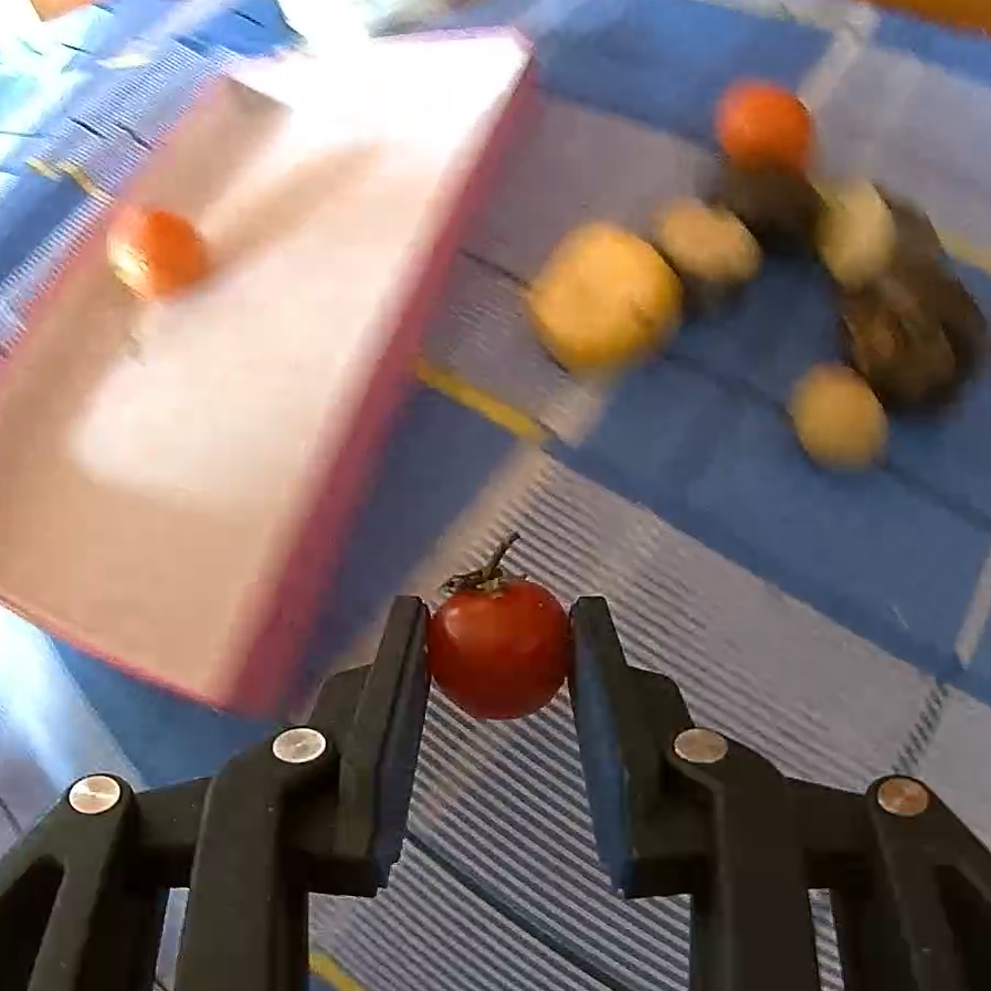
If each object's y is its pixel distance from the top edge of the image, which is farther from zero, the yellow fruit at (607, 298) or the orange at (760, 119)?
The yellow fruit.
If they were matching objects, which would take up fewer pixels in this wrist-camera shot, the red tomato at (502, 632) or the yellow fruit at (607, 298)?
The yellow fruit.
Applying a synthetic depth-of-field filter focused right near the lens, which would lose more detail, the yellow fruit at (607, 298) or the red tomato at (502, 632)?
The yellow fruit.
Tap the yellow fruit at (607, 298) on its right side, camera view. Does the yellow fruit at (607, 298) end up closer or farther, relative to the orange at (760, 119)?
Farther.
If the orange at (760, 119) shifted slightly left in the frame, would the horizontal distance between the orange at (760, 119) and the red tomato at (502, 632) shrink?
Yes.
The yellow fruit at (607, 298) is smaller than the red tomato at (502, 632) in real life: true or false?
False.
